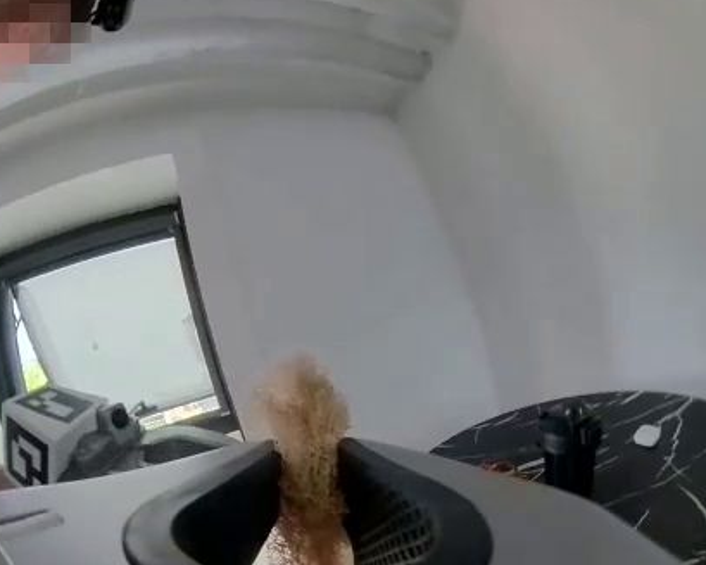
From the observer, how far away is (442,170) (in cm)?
107.8

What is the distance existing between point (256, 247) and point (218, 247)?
0.369 feet

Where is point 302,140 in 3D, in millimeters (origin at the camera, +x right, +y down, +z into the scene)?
(-173, -536, 923)

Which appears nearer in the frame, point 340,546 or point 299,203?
point 340,546

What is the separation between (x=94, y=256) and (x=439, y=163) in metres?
1.509

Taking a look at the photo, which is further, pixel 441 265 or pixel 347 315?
pixel 441 265

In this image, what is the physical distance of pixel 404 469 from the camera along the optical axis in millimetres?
71

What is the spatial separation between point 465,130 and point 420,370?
91.1 cm

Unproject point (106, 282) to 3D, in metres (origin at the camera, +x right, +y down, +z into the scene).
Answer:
(-1.054, -0.031, 0.831)

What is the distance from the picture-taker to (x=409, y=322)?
3.126 ft

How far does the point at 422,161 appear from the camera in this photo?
1157mm

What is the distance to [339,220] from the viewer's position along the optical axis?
910mm

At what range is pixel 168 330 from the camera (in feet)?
3.200

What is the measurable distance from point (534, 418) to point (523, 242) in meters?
0.574

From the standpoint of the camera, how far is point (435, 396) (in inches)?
36.77

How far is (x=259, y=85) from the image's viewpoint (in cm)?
77.4

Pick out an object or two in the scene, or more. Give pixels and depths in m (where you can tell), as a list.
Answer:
- dark bottle [565, 446]
- scrubber [306, 450]: 0.089 m

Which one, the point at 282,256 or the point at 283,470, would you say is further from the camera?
the point at 282,256
